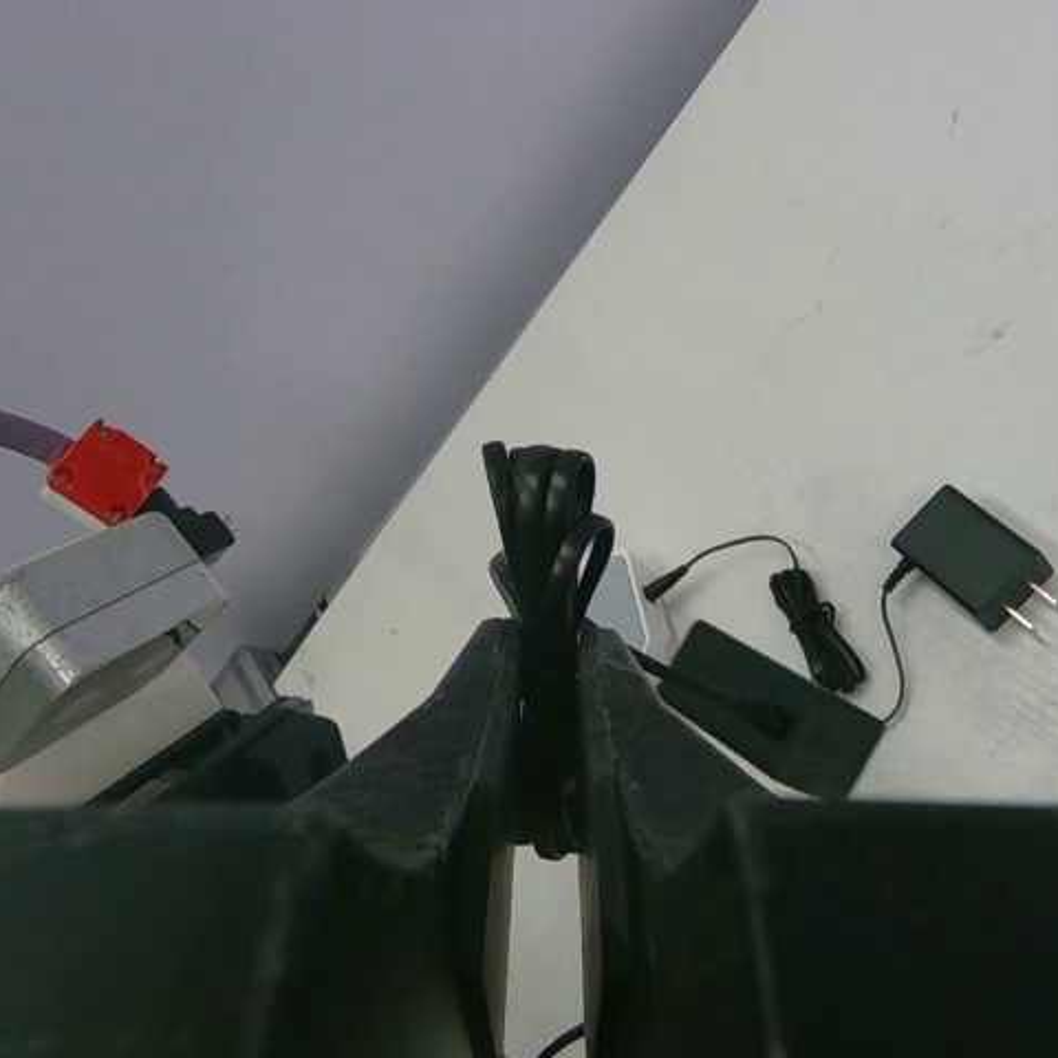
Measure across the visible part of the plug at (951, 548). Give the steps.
Physical size ~ 5.3 cm
Endpoints: (912, 520), (1024, 602)
Size in pixels = sqrt((1024 - 912)**2 + (602 - 520)**2) = 139 px
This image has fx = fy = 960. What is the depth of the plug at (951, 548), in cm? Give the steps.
Depth = focal length * physical size / size in pixels = 960 * 5.3 / 139 = 36.6 cm
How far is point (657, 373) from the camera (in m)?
0.549
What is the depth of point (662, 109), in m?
0.668
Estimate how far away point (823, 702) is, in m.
0.407
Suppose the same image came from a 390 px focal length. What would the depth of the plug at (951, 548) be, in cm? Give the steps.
Depth = focal length * physical size / size in pixels = 390 * 5.3 / 139 = 14.9 cm
